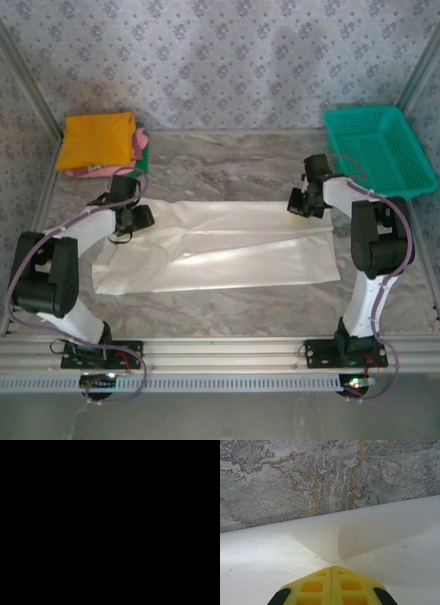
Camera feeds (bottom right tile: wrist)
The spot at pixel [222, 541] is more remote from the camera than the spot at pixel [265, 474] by 2 centimeters.
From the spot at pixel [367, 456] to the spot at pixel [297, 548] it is 8 centimeters.
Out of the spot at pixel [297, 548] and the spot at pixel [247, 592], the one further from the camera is the spot at pixel [247, 592].
